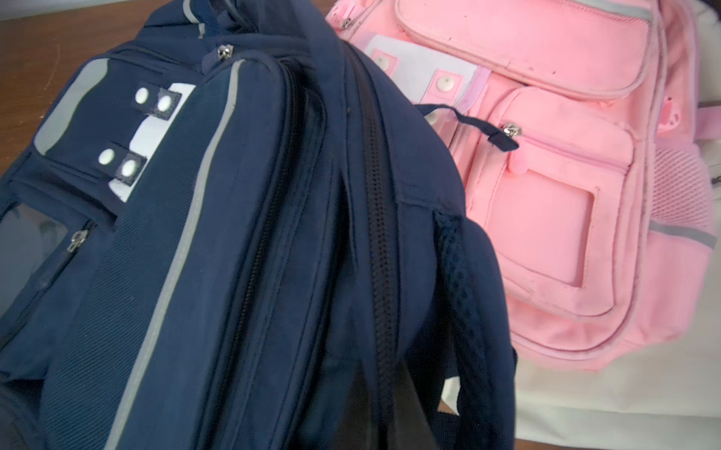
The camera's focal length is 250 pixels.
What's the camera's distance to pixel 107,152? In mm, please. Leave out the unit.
200
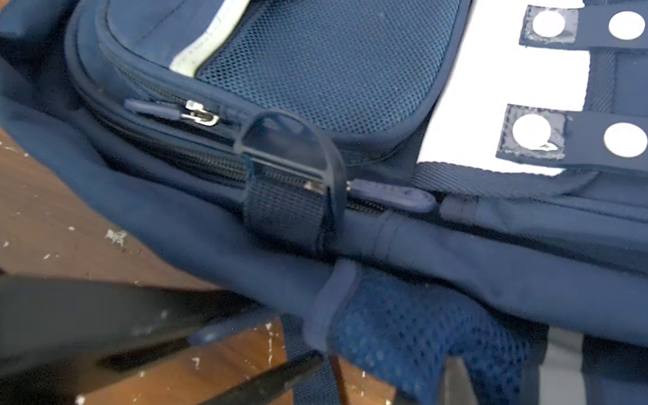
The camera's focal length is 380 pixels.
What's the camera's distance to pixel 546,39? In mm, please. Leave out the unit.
147
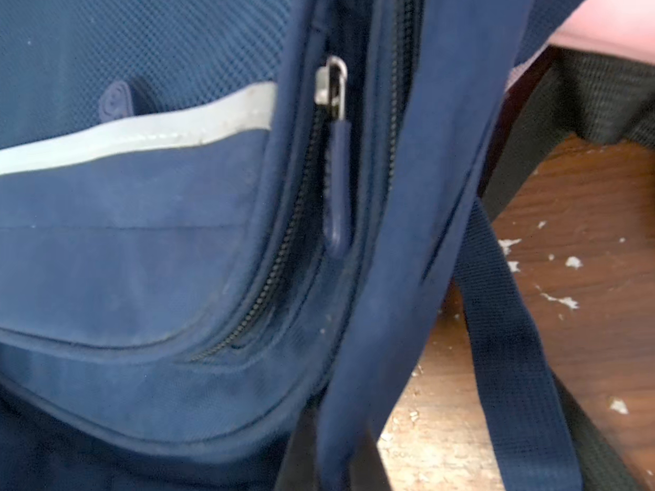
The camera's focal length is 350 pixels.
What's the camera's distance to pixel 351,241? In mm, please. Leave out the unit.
82
